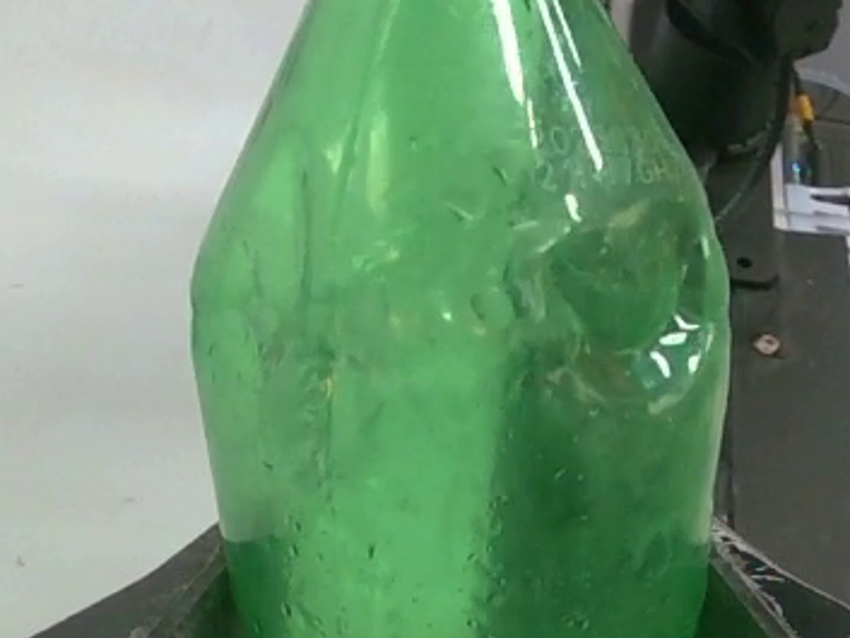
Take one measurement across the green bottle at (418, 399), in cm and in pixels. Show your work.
Physical size ≈ 6.0 cm
Edges: (201, 399), (725, 399)
Size in the image = 725 - 201 = 524 px
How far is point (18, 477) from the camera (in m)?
0.351
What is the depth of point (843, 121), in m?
0.484
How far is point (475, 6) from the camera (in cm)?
9.5
